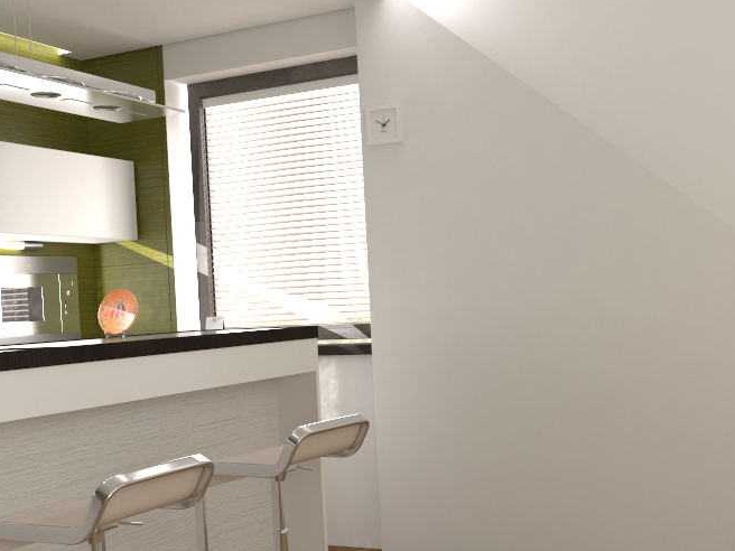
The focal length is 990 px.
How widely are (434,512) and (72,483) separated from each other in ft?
6.21

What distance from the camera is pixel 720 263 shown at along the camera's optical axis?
13.1ft

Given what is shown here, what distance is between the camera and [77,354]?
305 centimetres

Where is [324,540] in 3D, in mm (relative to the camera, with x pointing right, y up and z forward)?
(-186, -1146, 4263)

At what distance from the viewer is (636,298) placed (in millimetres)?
4165

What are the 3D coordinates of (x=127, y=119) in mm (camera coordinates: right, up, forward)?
(-939, 610, 3966)

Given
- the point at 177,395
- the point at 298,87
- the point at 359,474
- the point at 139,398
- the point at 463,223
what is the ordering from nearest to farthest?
1. the point at 139,398
2. the point at 177,395
3. the point at 463,223
4. the point at 359,474
5. the point at 298,87

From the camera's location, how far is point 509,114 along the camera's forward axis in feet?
14.6

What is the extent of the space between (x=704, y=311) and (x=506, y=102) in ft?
4.15

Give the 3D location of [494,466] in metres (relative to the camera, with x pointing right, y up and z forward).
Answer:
(0.58, -0.87, 4.47)

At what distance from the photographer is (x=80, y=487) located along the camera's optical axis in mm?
3310

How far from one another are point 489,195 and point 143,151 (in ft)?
6.88

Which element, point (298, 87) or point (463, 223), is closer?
point (463, 223)

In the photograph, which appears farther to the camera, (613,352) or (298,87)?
(298,87)

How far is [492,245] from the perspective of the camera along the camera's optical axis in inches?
176

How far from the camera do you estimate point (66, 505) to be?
2.55 metres

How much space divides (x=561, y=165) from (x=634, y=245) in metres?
0.48

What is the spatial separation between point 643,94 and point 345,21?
5.17 ft

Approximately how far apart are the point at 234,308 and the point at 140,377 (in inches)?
87.2

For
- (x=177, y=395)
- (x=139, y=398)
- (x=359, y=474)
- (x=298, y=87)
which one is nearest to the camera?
(x=139, y=398)

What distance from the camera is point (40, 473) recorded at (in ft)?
10.4

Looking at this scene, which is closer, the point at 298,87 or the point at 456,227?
the point at 456,227

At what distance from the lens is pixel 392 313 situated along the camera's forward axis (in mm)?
4710
